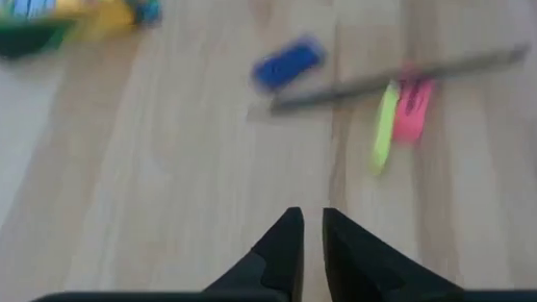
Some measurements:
[request] Operator question: how far should I jog the arm left/right and up/down to center on the blue eraser at (277, 70)?
[reply] left by 15 mm, then up by 39 mm
[request] how far ahead of the gripper tips is the blue eraser at (277, 70) along its axis
[reply] 124 mm
[request] Give the horizontal offset in the image from the fingertips to the pink eraser at (416, 90).
[reply] right by 70 mm
[request] State the up/down offset of the pink eraser at (416, 90) from the gripper's pointing line in the end effector's frame.
[reply] up by 29 mm
[request] Tell me how far into the scene the pink eraser at (416, 90) sits, measured from the camera.
[reply] 204 mm
